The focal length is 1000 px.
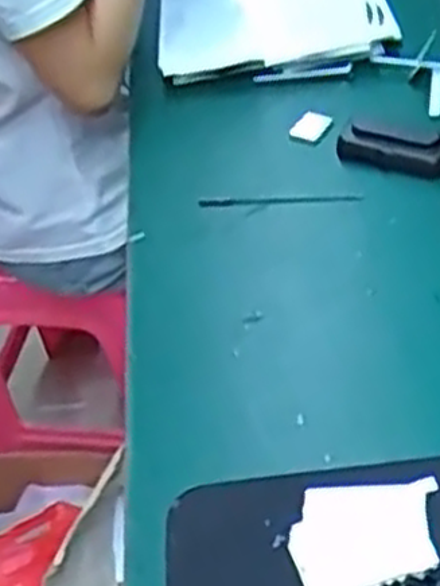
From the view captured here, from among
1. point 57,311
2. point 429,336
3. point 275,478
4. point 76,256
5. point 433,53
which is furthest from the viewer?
point 57,311

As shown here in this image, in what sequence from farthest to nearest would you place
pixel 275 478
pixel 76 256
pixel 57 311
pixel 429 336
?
1. pixel 57 311
2. pixel 76 256
3. pixel 429 336
4. pixel 275 478

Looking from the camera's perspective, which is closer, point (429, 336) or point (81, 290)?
point (429, 336)

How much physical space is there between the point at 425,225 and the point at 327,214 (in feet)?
0.283

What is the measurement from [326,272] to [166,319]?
13.4 cm

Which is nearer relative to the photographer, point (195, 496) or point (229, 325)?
point (195, 496)

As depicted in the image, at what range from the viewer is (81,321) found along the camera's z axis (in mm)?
1273

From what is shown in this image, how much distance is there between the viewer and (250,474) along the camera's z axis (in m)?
0.688

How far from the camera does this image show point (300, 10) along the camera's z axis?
1.221 metres

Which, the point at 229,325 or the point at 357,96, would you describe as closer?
the point at 229,325

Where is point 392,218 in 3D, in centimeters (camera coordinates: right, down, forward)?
(14.7, -6.3, 85.7)

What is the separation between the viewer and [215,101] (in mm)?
1014

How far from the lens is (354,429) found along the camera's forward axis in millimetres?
708

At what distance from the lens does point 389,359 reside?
746 mm

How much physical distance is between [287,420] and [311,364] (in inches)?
2.19

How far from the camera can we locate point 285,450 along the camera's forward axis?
700 mm

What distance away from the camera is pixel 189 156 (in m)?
0.960

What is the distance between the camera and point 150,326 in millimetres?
810

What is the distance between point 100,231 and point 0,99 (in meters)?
0.168

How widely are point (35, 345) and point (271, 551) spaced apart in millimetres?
1142

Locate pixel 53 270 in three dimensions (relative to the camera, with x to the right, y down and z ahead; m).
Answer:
(-0.184, -0.024, 1.135)

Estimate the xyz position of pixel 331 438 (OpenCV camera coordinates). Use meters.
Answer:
(0.080, 0.104, 0.706)

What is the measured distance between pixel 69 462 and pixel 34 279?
21.5 centimetres
